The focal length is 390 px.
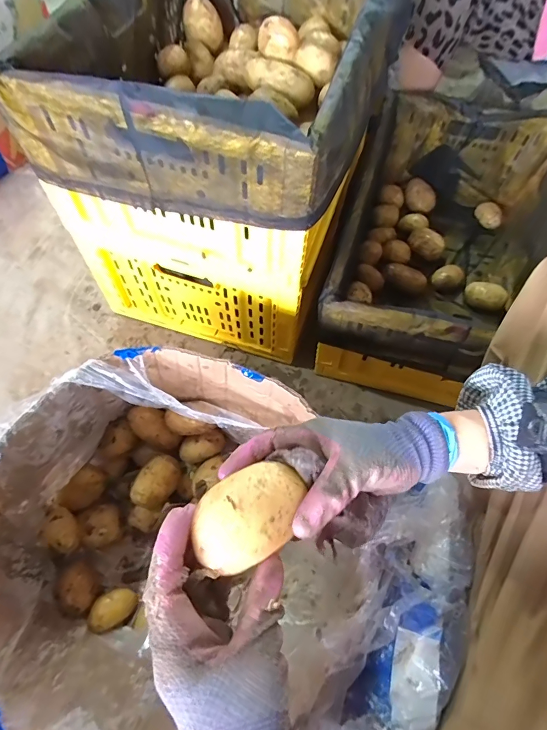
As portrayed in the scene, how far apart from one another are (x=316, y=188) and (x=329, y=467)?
1.046 ft

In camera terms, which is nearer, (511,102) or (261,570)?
(261,570)

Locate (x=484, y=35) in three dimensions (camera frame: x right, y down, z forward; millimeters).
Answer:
(436, -673, 839)

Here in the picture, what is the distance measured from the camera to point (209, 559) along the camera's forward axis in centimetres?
23.6

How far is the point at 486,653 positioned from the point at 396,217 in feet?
2.854

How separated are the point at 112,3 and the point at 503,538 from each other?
83.3cm

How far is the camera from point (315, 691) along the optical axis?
322 mm

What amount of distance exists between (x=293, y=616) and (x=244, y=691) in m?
0.411

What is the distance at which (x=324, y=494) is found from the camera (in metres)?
0.254

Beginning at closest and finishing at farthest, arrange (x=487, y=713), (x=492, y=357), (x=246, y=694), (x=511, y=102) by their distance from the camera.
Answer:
(x=246, y=694), (x=487, y=713), (x=492, y=357), (x=511, y=102)

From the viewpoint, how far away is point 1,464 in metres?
0.438

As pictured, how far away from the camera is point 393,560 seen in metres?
0.369

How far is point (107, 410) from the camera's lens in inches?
22.64

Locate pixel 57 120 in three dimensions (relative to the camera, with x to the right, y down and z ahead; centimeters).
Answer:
(-25.5, -28.6, 48.6)

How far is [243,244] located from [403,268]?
16.94 inches

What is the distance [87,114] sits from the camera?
0.459 m

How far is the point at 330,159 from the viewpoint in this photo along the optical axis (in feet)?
1.469

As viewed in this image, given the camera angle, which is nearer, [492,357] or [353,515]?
[353,515]

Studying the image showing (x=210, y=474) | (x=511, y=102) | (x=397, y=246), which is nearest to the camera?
(x=210, y=474)

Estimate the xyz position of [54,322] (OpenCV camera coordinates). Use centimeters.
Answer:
(-45.2, -8.3, 82.4)

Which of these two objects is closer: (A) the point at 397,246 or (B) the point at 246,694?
(B) the point at 246,694

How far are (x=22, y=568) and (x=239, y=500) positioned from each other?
1.425ft

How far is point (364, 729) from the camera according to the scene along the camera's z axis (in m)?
0.320
